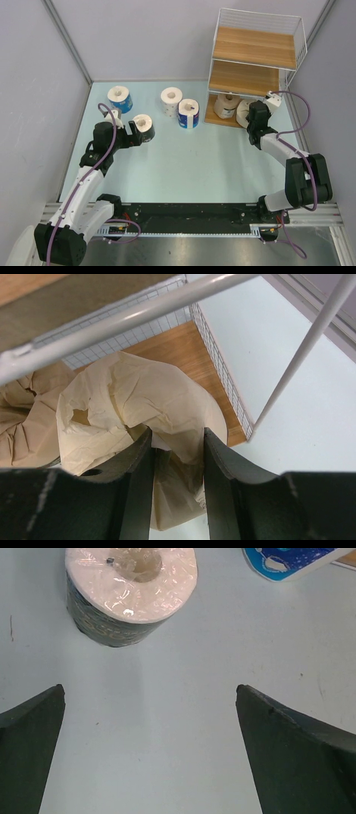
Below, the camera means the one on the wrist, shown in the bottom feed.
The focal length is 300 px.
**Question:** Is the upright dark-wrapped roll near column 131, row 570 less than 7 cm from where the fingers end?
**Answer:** no

